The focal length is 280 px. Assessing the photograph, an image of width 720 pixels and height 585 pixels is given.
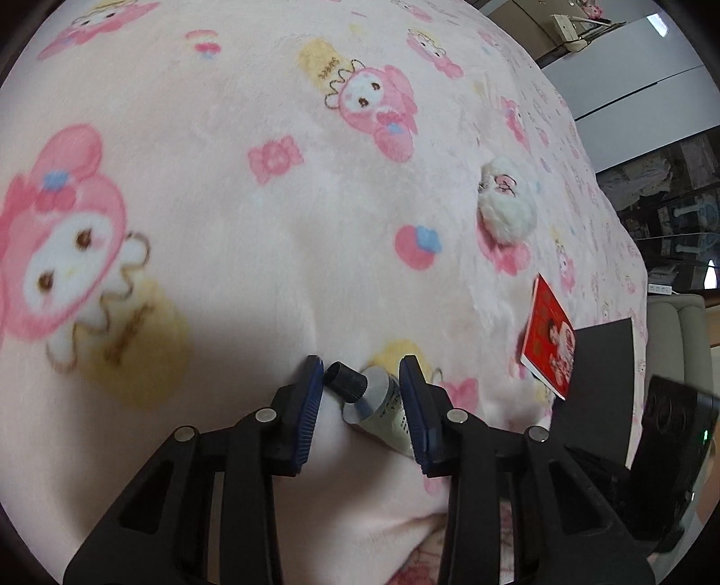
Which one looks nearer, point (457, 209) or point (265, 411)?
point (265, 411)

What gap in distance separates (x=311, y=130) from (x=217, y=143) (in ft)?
0.162

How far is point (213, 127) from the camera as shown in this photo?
0.092 m

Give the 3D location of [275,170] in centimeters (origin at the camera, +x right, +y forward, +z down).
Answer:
(-3.7, 11.1, -5.5)

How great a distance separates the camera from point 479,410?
169mm

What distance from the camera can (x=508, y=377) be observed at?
0.623ft

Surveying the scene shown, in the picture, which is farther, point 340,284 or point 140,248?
point 340,284

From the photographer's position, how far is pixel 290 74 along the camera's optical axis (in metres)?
0.114

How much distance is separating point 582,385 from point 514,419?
5.30 inches

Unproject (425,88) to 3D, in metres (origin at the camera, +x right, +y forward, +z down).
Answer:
(0.055, 0.179, -0.171)

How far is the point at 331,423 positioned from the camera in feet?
0.369

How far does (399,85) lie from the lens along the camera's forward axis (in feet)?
0.524

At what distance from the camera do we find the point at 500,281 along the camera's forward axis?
0.195 meters

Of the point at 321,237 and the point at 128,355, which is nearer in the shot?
the point at 128,355

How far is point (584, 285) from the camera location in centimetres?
35.1

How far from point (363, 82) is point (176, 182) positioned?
0.133m

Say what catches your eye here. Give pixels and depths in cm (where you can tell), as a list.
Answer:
- pale green tube [377,400]: 10.5 cm
- red booklet [550,338]: 22.6 cm
- white plush toy [506,207]: 17.7 cm
- pink cartoon blanket [225,224]: 9.7 cm
- black flat-sided box [599,382]

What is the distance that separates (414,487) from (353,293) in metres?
0.117
